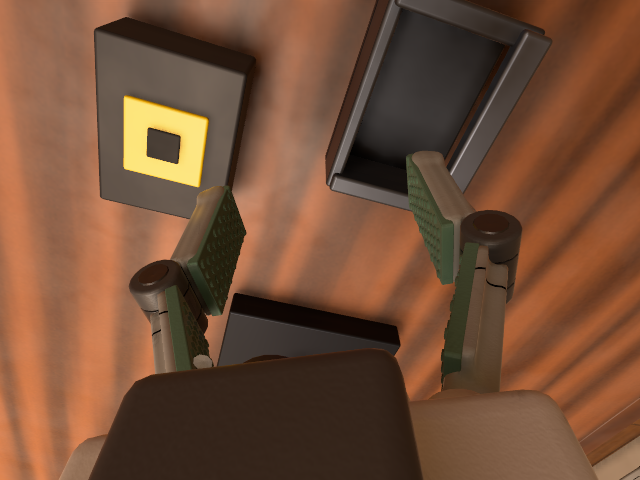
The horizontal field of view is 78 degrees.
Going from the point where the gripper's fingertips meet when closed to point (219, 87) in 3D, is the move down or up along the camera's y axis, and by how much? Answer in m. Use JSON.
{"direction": "up", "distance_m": 0.059}

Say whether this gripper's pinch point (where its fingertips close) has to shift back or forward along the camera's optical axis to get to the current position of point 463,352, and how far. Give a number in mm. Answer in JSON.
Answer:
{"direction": "back", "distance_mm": 77}

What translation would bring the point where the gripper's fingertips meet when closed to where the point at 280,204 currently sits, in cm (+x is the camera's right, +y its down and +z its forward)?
(-2.7, -1.1, 10.9)

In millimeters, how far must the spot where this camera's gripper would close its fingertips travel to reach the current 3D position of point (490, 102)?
95

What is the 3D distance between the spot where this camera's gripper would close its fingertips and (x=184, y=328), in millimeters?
76

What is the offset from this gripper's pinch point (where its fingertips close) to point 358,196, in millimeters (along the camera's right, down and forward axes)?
(20, -10, 57)

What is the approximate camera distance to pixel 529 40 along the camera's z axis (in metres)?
0.166

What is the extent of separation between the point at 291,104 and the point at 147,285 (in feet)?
0.484

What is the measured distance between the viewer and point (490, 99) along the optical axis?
18.1cm

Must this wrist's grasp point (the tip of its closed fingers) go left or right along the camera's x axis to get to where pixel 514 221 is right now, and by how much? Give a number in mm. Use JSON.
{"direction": "right", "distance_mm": 52}

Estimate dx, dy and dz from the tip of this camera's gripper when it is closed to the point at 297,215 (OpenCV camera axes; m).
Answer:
(-0.016, -0.004, 0.114)

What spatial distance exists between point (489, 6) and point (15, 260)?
35.2 centimetres

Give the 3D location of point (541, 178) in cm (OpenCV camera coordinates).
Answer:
(14.2, -4.0, 25.6)

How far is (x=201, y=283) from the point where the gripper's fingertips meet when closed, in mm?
56

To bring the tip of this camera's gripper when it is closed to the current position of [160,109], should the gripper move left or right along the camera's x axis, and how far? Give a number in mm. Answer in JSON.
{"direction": "left", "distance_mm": 77}

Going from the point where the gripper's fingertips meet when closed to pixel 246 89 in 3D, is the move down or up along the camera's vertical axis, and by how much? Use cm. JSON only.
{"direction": "up", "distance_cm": 6.1}

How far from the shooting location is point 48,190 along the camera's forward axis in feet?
0.855

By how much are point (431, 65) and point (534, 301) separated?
215mm

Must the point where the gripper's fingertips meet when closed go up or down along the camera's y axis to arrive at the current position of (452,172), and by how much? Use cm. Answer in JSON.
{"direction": "up", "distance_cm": 2.1}

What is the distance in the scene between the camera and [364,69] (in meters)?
0.182
